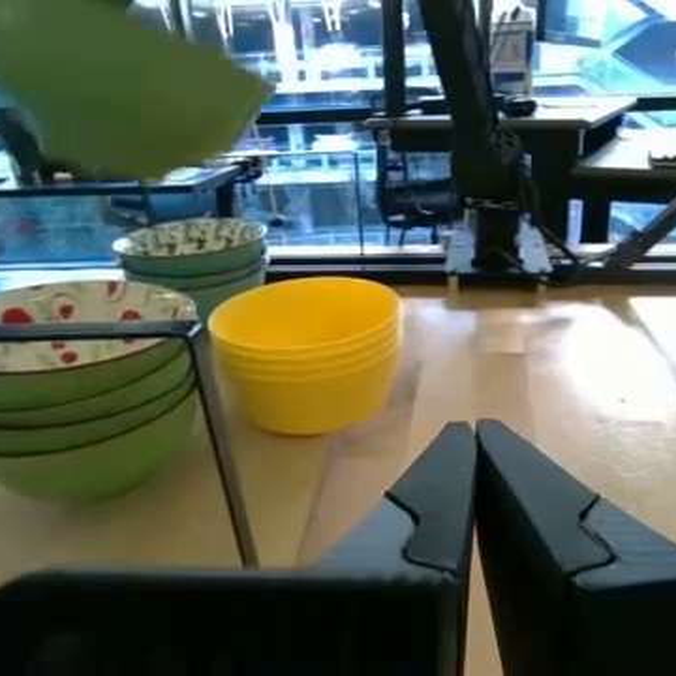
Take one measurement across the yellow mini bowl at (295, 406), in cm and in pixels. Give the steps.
True size ~ 9.2 cm
Edge pixels: (242, 408), (390, 386)
Apparent size = sqrt((390 - 242)**2 + (408 - 386)**2) = 150 px
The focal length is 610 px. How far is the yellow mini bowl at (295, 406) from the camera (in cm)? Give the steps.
Depth = focal length * true size / apparent size = 610 * 9.2 / 150 = 37.4 cm
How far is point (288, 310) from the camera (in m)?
0.43
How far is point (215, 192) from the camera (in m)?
2.11
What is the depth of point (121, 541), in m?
0.30
